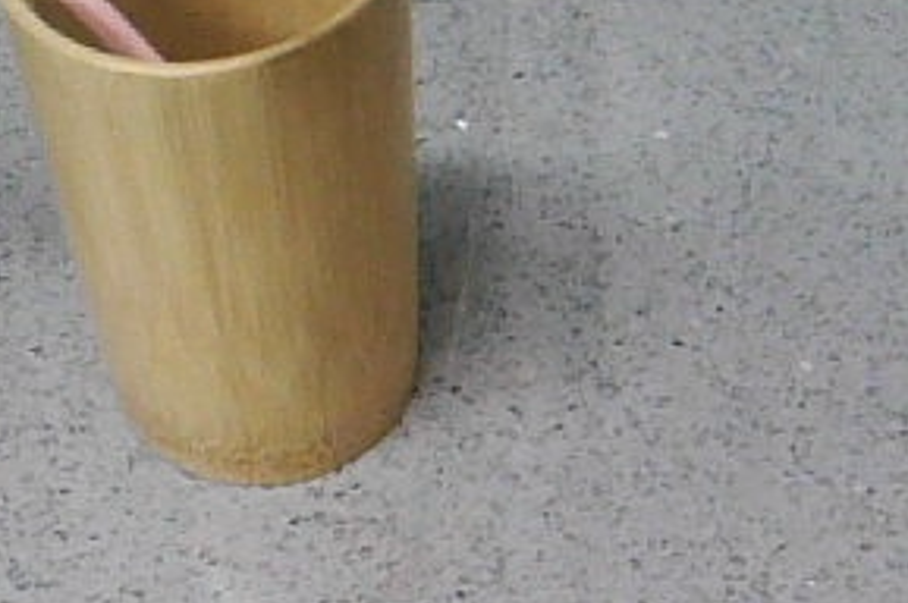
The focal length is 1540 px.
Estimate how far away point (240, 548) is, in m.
0.37
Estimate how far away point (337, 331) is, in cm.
34.6
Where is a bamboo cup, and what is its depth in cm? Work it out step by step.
Pixel: (234, 177)
Edges: (50, 151), (411, 140)
Apparent span = sqrt((411 - 50)^2 + (151 - 140)^2) = 361 px
True span ≈ 7.4 cm
Depth = focal length * true span / apparent span = 1540 * 7.4 / 361 = 31.6 cm
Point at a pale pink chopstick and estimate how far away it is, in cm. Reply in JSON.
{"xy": [89, 10], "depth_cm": 30.3}
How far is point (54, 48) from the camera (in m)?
0.28
